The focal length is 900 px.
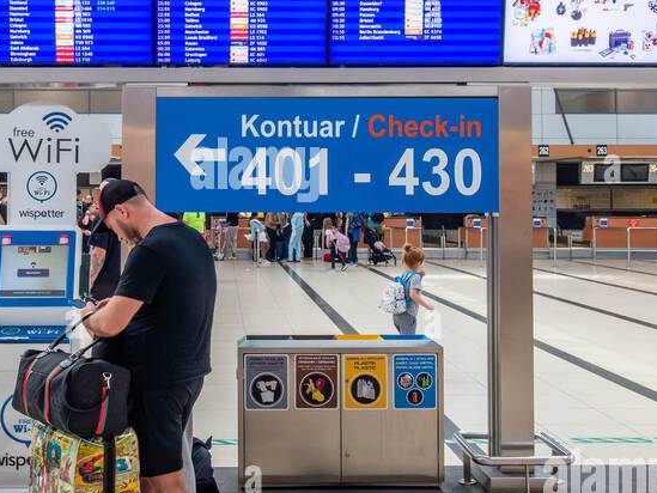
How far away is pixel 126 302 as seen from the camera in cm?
331

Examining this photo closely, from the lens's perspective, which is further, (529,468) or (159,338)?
(529,468)

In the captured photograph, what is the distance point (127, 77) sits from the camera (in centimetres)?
475

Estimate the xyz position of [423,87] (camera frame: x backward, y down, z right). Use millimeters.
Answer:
(-5034, -882, 515)

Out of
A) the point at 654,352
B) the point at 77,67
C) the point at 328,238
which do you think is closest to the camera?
the point at 77,67

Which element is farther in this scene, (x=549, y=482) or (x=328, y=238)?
(x=328, y=238)

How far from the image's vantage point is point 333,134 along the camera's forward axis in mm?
4873

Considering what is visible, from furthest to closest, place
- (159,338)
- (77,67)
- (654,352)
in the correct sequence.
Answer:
(654,352) > (77,67) > (159,338)

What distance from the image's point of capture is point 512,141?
16.6 ft

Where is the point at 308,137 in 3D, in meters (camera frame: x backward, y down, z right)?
(-4.87, -0.59, -0.12)

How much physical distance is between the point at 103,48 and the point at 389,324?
7635 mm

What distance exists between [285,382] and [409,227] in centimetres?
2036

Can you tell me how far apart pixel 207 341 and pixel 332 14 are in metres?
2.13

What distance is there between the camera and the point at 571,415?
22.8 feet

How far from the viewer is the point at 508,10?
16.4ft

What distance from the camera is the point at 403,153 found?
4.92 m

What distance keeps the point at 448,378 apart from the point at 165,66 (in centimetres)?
454

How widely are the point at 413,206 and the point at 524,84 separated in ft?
3.03

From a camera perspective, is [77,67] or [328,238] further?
[328,238]

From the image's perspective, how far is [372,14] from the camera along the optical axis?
16.0 feet

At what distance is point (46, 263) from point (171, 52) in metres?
1.41

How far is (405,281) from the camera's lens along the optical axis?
7.18 metres

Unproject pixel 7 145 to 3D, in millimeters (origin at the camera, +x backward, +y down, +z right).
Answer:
(-5069, -587, -1864)
